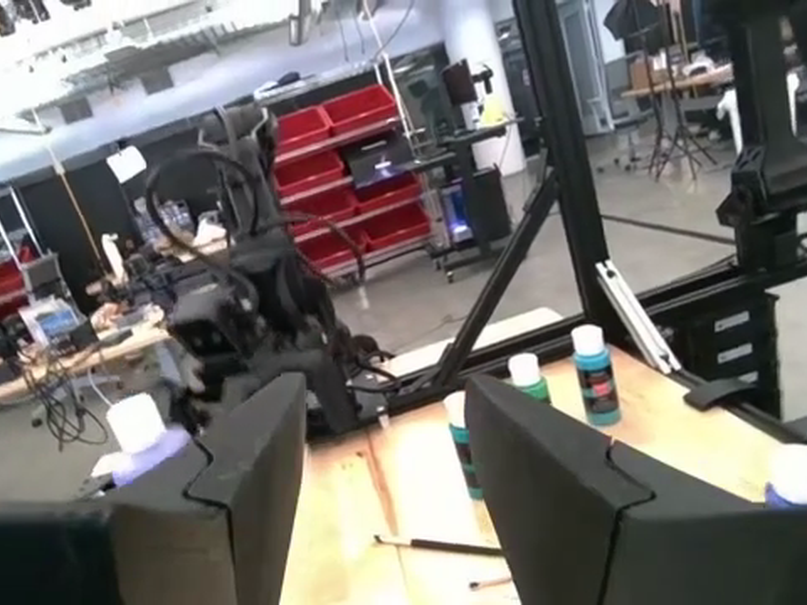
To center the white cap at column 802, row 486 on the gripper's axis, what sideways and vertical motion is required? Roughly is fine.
24 cm to the right and 14 cm down
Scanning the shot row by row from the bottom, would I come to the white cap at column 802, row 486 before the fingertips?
Yes
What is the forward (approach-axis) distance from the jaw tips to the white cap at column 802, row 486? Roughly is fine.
About 15 cm
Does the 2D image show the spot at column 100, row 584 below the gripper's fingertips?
Yes
